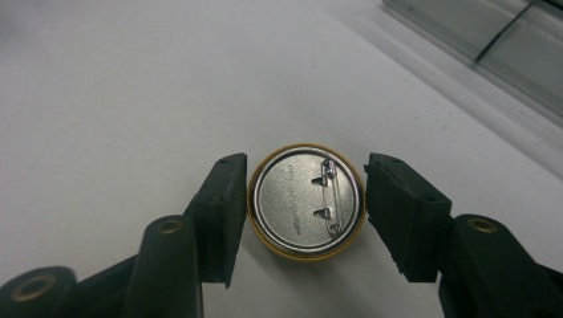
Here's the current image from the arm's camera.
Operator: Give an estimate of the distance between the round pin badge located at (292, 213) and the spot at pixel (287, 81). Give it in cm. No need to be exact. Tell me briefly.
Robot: Straight line: 8 centimetres.
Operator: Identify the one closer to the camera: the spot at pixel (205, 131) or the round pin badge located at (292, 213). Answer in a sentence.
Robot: The nearer one is the round pin badge located at (292, 213).
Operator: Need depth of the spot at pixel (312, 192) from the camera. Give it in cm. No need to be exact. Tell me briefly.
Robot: 10 centimetres or so.
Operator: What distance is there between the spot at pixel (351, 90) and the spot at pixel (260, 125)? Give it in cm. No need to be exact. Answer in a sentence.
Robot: That's roughly 5 centimetres.
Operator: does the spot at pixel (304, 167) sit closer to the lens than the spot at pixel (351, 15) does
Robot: yes
